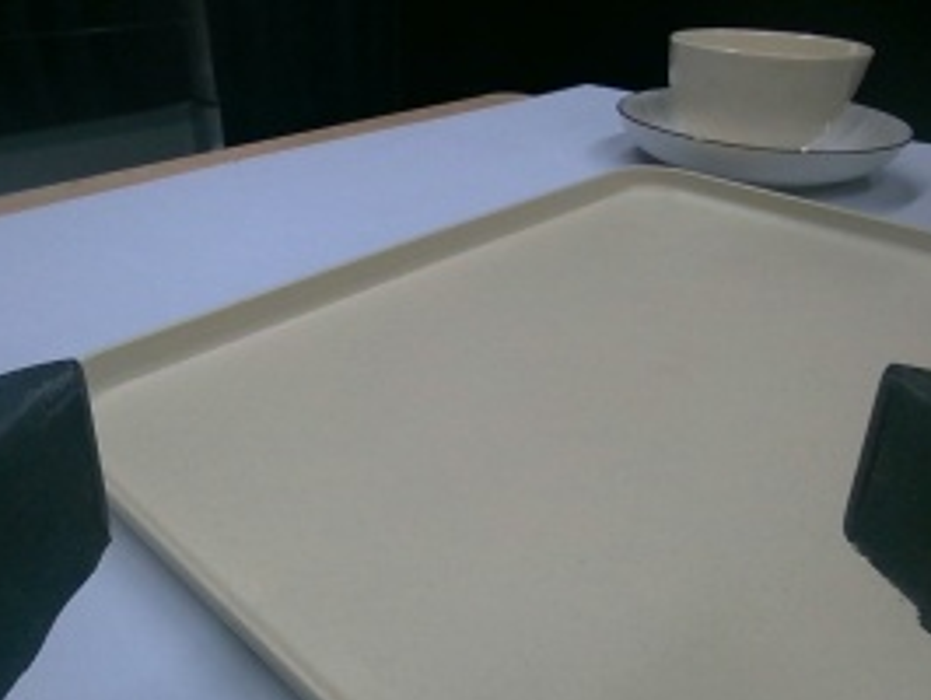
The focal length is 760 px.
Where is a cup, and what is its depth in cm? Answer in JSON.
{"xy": [764, 85], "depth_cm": 46.0}
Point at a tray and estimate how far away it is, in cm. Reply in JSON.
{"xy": [481, 460], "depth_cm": 23.4}
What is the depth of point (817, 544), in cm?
20.7
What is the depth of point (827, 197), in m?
0.453
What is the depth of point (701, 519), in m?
0.214
